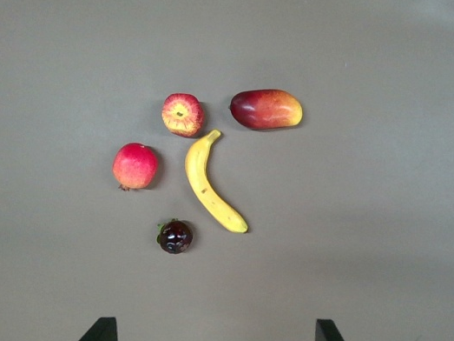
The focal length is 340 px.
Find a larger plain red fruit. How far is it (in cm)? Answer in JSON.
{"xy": [134, 163], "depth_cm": 56.3}
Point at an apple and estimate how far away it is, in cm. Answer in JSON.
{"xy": [183, 114], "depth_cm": 55.7}
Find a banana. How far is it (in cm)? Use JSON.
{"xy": [226, 214], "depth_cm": 59.8}
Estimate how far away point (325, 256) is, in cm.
63.1
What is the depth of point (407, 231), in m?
0.616
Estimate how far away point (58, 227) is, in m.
0.657
